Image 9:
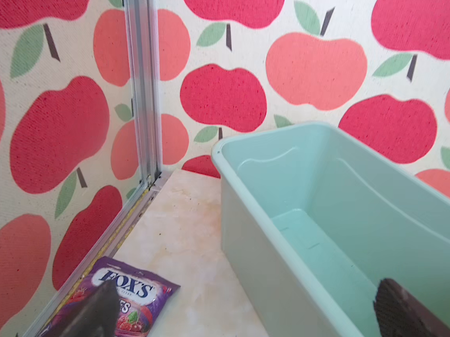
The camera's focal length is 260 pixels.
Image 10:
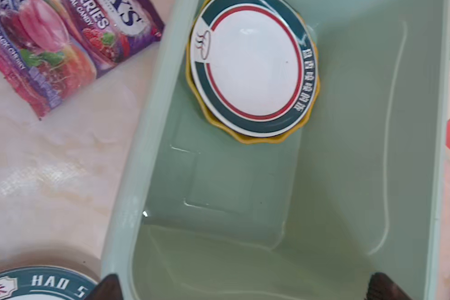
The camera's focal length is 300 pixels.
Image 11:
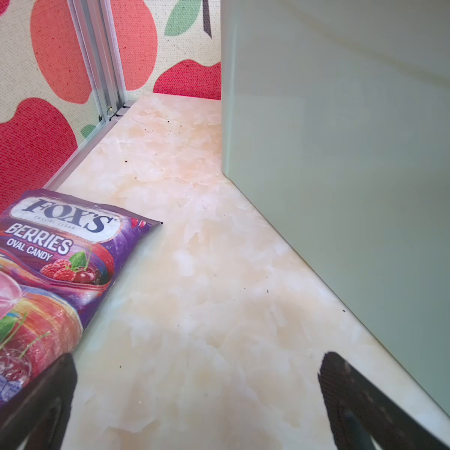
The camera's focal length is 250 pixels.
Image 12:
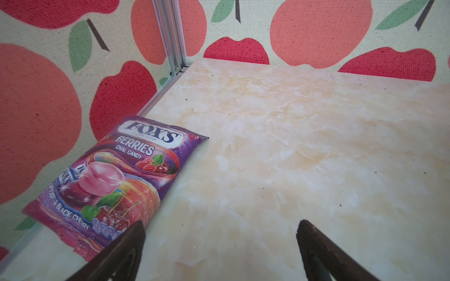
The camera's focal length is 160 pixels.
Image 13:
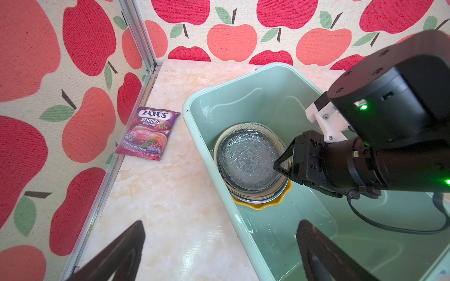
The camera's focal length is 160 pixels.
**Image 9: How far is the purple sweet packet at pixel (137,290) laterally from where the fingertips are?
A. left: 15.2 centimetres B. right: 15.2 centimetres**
A

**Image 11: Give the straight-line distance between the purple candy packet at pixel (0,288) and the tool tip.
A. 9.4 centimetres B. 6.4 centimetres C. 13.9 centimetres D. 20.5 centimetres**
C

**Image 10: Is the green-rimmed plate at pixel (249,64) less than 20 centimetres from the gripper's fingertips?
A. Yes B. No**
B

